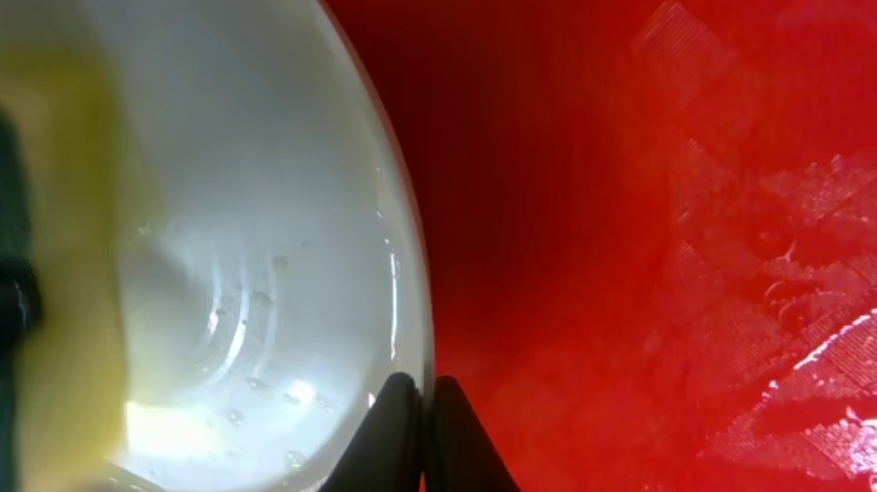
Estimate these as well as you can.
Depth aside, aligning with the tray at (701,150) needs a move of 1.7 inches right and 1.7 inches up.
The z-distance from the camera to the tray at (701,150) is 3.3 inches.
